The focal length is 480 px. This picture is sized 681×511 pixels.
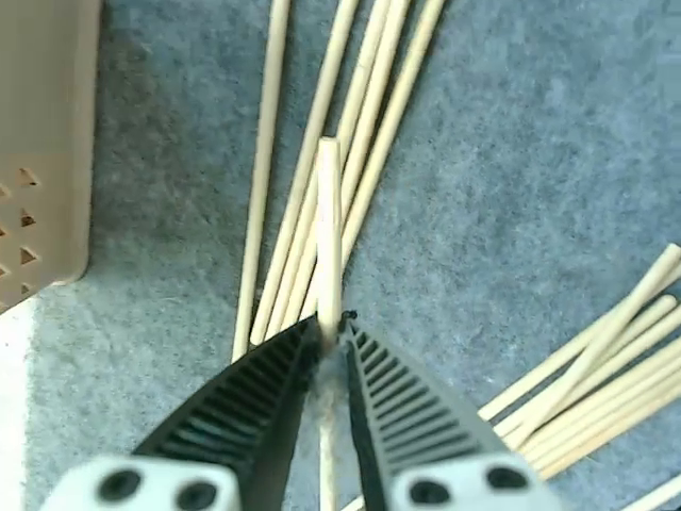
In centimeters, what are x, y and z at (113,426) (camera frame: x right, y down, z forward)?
(-11.8, 8.9, 25.2)

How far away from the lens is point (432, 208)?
190 millimetres

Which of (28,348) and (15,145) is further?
(28,348)

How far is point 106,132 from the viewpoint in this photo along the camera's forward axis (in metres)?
0.20

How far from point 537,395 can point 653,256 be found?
0.07 m

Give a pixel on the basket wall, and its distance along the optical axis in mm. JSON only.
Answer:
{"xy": [44, 137], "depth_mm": 176}

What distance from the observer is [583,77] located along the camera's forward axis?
0.17m

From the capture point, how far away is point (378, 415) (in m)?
0.10

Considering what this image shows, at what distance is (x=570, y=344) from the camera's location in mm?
198

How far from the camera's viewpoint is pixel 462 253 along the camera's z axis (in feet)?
0.64

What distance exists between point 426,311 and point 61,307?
17.3 cm

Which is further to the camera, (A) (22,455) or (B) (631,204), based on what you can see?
(A) (22,455)

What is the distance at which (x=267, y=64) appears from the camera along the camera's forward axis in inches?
6.93

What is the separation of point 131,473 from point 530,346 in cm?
17.0

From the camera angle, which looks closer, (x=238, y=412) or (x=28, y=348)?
(x=238, y=412)

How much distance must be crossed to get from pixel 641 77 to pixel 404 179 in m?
0.09

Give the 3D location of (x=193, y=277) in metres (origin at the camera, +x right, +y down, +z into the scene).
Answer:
(-0.066, 0.010, 0.216)

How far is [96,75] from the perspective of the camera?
0.19 m
